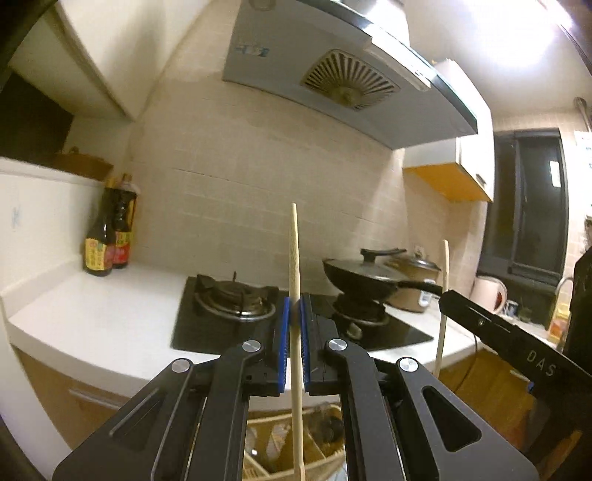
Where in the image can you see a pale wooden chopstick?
[295,259]

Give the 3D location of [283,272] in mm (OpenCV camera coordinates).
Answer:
(-49, 109, 908)

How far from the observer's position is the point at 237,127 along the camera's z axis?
751mm

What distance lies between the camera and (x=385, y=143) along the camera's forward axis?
0.99 metres

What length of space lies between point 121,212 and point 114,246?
110mm

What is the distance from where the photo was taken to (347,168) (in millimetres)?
945

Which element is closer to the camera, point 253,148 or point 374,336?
point 374,336

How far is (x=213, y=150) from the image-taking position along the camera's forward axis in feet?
2.41

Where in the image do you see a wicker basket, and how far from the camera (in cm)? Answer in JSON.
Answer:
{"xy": [259, 436], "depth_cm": 18.8}

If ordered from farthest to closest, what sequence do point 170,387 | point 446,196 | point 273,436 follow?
1. point 446,196
2. point 273,436
3. point 170,387

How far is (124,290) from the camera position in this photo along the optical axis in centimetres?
43.4

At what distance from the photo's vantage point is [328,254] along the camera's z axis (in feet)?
3.19

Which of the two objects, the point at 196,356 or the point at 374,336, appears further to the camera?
the point at 374,336

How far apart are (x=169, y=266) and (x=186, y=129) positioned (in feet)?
1.65

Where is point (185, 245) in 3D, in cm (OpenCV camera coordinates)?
(-39.9, 0.0, 74.9)

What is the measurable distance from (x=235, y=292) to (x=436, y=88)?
0.83 metres

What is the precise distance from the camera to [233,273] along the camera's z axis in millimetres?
814

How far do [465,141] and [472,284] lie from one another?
97.4 cm

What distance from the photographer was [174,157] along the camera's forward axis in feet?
2.25
